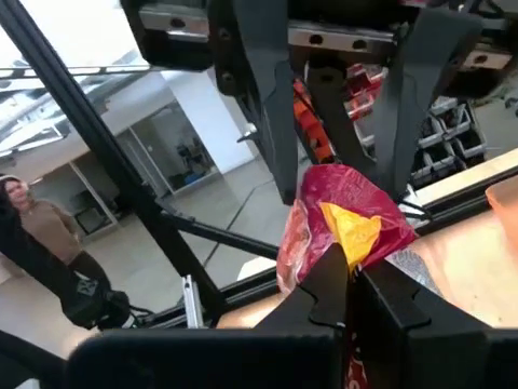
Right now, the packet @ <332, 217> is 15 millimeters from the gripper tips.
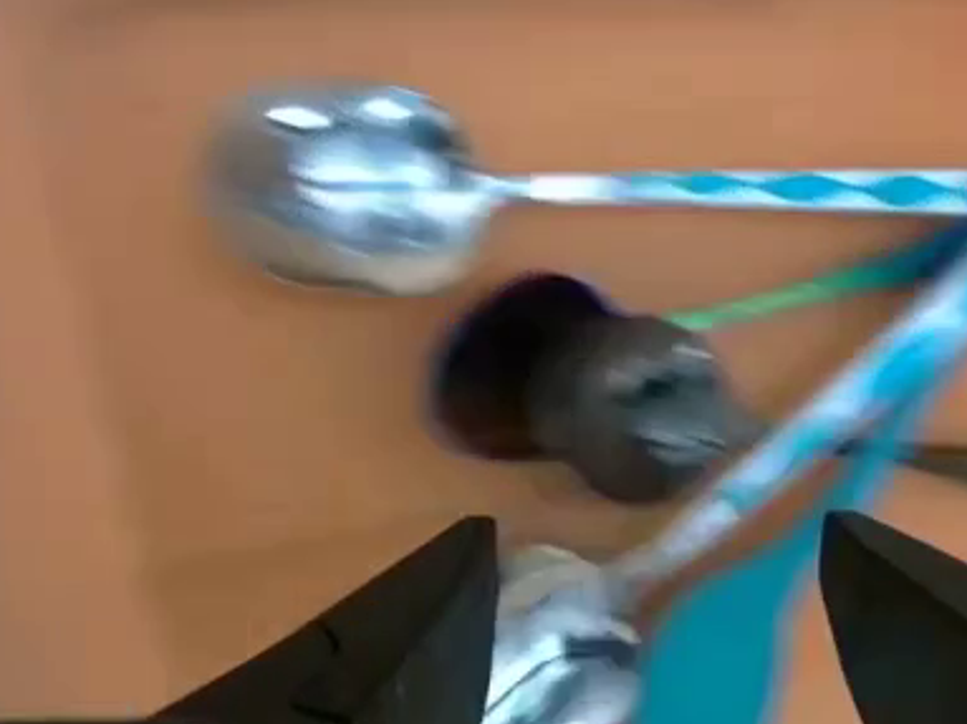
Right now, the teal-and-white handle @ <839, 414> is 94 millimeters from the gripper tips.
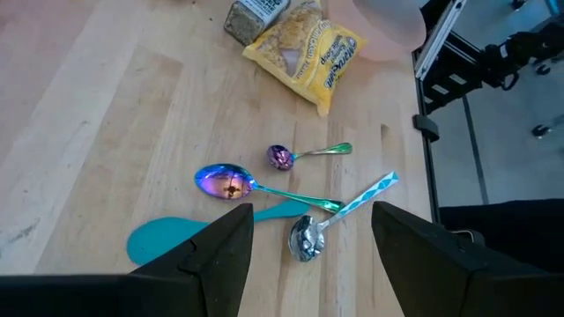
Right now, the spoons @ <226, 181> is 171 millimeters from the gripper tips.
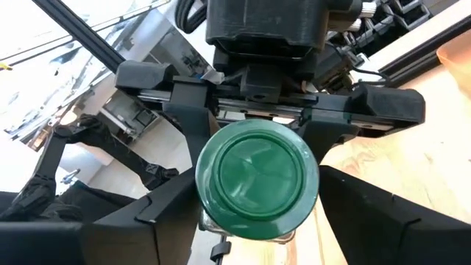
Right now, the green lid is 29 millimeters from the gripper tips.
